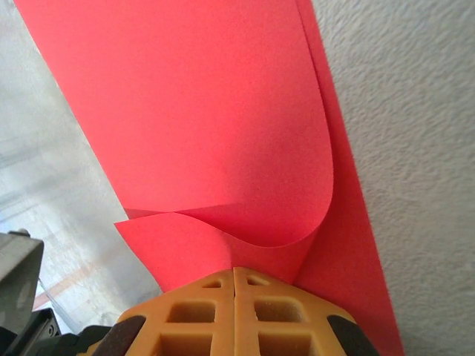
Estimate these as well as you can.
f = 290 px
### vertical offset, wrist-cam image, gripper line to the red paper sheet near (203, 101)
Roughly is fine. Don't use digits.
fifty-six millimetres up

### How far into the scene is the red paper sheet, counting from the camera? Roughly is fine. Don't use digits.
seventy-two millimetres

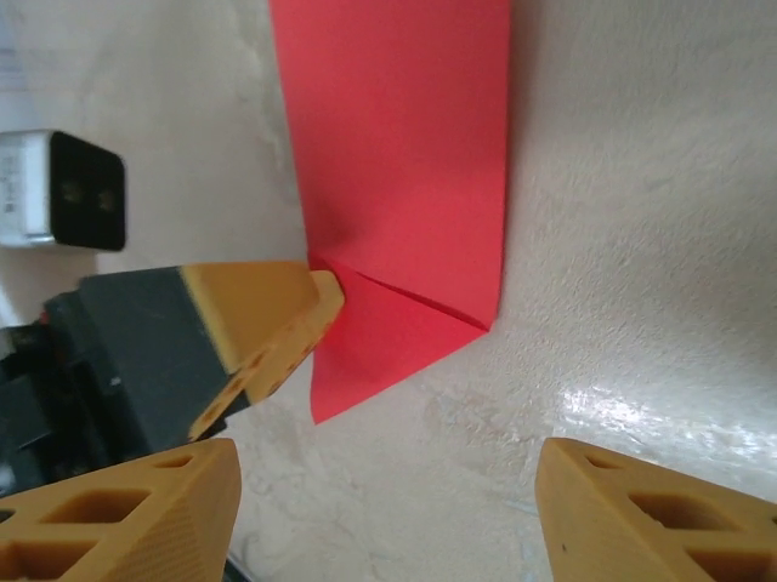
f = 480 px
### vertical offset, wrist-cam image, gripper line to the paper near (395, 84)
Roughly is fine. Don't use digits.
sixty-three millimetres up

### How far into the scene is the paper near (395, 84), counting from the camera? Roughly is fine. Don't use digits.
one hundred forty-five millimetres

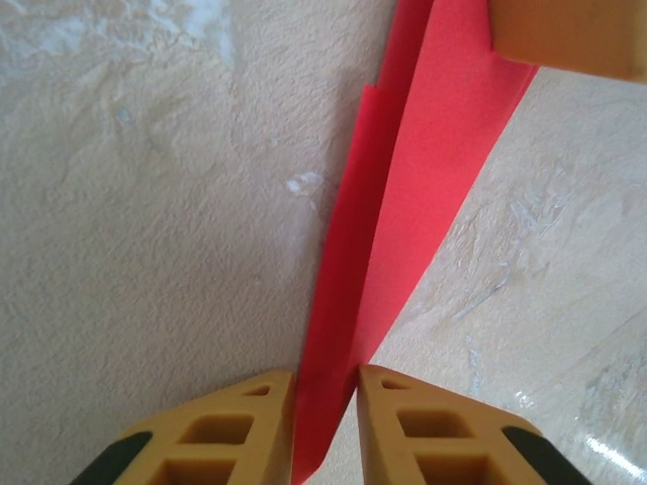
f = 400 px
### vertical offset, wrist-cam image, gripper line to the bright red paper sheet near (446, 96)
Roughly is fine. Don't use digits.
sixty-two millimetres up

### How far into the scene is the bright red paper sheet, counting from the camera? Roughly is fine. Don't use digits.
ninety-one millimetres

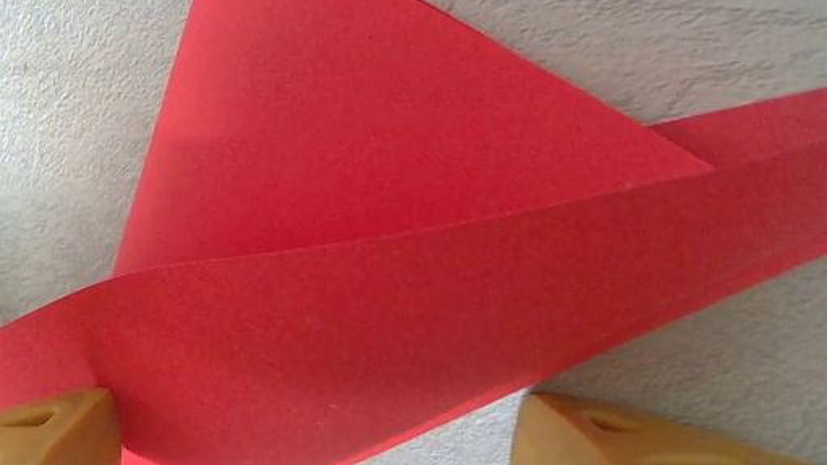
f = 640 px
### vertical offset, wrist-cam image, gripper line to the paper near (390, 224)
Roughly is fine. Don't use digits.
thirty millimetres up

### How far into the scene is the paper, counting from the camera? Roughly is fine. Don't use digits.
eighty-six millimetres

